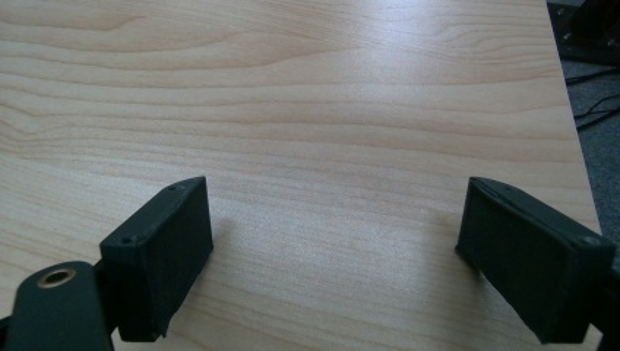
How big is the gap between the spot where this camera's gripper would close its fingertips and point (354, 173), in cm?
1.1

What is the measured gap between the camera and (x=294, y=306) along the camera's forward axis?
0.09m

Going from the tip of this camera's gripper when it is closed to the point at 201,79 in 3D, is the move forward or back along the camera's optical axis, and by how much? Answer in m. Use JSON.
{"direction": "forward", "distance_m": 0.024}

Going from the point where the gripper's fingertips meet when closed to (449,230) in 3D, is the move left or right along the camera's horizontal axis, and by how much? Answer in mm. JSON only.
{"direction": "right", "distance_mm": 37}

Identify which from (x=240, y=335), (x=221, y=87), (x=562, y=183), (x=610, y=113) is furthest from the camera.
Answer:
(x=610, y=113)

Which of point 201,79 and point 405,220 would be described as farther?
point 201,79

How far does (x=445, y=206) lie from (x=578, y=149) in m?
0.06

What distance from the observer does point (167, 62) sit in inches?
5.59

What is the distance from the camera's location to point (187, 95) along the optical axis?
132 mm

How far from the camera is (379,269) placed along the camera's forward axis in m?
0.10

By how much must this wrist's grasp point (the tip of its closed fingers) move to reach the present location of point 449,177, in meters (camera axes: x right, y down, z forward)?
(0.041, -0.006, 0.001)

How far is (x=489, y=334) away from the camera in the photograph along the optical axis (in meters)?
0.09

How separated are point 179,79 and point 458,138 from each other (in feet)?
0.39

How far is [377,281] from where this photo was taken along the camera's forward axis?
0.10 m

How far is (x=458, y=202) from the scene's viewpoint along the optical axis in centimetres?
10.9

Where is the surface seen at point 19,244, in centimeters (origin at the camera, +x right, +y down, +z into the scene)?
(-9.4, 2.3, 10.2)

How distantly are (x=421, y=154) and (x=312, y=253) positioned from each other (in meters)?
0.06

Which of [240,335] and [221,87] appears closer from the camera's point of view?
[240,335]

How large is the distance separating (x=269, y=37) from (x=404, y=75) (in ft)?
0.21

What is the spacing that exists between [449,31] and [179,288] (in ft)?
0.52

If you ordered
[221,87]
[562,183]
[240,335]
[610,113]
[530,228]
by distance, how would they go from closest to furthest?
[530,228] → [240,335] → [562,183] → [221,87] → [610,113]

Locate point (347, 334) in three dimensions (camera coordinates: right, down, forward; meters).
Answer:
(0.011, 0.045, 0.090)

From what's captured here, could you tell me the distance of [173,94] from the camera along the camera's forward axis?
0.434ft

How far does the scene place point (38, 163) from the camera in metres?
0.12

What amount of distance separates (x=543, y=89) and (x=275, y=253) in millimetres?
130

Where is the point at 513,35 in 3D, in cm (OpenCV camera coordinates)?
(9.7, -6.6, 15.0)

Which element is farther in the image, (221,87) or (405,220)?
(221,87)
